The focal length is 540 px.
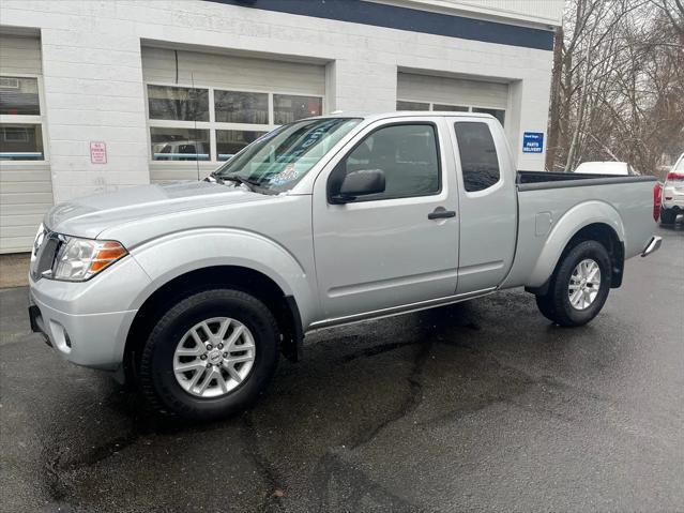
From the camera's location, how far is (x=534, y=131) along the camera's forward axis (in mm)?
12917

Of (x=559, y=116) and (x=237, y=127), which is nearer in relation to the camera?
(x=237, y=127)

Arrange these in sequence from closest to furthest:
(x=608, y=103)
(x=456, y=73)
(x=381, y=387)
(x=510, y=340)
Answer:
(x=381, y=387) < (x=510, y=340) < (x=456, y=73) < (x=608, y=103)

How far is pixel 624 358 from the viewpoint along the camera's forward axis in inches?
178

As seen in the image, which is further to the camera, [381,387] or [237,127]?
[237,127]

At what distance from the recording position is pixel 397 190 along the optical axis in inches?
153

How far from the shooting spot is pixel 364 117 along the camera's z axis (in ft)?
12.8

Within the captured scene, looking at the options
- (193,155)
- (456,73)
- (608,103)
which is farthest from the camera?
(608,103)

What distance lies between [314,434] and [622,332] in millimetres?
3476

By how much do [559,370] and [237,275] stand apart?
262 centimetres

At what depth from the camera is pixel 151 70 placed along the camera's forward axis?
29.4 ft

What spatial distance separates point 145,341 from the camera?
315cm

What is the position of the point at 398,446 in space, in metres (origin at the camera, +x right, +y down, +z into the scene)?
(0.33, 1.09, 3.11)

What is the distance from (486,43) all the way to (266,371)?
10616 millimetres

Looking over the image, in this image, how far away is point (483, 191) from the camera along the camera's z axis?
4.26 metres

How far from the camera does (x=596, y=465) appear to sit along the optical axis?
2.96 metres

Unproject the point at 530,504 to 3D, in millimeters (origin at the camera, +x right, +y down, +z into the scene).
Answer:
(911, 1201, 2610)

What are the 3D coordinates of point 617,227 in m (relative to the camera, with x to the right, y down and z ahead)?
(2.63, -0.28, 5.17)

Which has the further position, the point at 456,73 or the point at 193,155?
the point at 456,73

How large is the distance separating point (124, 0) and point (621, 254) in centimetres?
784

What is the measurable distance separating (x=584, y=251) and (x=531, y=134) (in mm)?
8711

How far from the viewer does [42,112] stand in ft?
27.7

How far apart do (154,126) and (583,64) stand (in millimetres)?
20960
